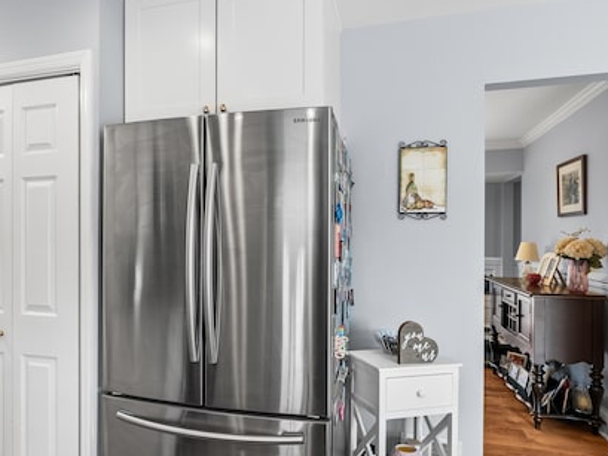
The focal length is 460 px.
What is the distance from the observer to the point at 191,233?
172 cm

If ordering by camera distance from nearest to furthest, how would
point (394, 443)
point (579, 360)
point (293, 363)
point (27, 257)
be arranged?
1. point (293, 363)
2. point (27, 257)
3. point (394, 443)
4. point (579, 360)

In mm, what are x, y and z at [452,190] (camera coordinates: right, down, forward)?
(744, -186, 2445)

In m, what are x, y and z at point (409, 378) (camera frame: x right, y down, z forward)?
(0.44, 0.65, 2.03)

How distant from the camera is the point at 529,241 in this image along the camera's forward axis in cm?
528

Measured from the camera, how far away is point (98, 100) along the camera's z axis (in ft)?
6.28

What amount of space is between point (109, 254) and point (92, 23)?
99cm

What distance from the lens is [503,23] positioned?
2.43 meters

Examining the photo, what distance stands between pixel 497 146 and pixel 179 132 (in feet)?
15.7

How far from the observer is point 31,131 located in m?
1.97

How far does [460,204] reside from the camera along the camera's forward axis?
95.9 inches

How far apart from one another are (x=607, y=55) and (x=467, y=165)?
30.8 inches

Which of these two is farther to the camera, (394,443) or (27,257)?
(394,443)

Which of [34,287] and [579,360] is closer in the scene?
[34,287]

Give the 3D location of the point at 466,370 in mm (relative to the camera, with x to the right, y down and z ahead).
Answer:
(804, 720, 2403)

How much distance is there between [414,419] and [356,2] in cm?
210

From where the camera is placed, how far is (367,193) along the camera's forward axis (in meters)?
2.50

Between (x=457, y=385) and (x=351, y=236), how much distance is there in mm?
851

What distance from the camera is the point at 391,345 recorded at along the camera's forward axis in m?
2.19

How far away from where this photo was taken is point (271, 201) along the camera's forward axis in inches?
66.8

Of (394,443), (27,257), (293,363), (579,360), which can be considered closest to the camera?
(293,363)

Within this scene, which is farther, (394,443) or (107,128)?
(394,443)

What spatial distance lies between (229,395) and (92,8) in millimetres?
1698
